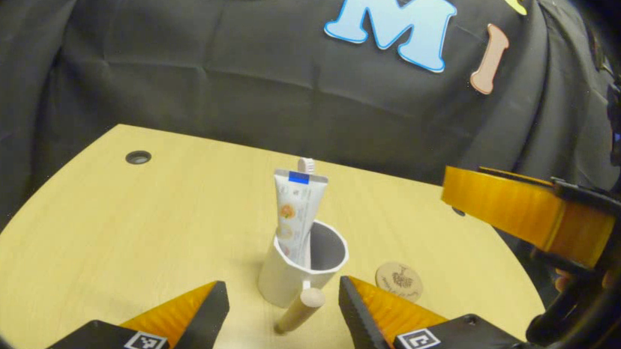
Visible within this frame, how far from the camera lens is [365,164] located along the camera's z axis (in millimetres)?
737

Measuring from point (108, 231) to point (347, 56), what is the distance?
2.150 ft

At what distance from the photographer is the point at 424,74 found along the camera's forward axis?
0.59 meters

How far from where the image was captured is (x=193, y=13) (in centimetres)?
41.6

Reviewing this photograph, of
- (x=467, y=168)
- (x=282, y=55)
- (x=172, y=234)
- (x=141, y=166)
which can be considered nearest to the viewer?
(x=172, y=234)

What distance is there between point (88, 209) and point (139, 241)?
12.0cm

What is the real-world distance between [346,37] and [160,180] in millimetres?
571

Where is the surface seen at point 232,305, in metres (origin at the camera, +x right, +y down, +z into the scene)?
(-0.084, 0.172, 0.225)

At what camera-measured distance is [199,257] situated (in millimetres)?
272

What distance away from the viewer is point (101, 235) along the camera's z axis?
22.6cm

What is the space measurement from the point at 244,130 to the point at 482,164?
2.645 feet

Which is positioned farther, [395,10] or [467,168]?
[467,168]

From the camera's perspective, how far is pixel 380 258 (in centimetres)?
38.7

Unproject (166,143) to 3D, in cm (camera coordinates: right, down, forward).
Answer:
(-34.9, -8.9, 50.9)

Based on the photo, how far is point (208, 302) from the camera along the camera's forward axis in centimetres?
10.7

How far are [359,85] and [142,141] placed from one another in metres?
0.58

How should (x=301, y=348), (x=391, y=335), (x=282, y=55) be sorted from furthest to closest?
(x=282, y=55) → (x=301, y=348) → (x=391, y=335)

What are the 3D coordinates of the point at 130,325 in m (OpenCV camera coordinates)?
(-0.076, 0.077, 0.062)

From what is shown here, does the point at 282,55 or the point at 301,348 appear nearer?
the point at 301,348

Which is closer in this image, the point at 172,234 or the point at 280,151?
the point at 172,234

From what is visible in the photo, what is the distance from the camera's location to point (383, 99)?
62.2 cm

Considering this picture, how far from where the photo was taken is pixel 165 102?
0.54 meters

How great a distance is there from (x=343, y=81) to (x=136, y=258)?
61.7 cm
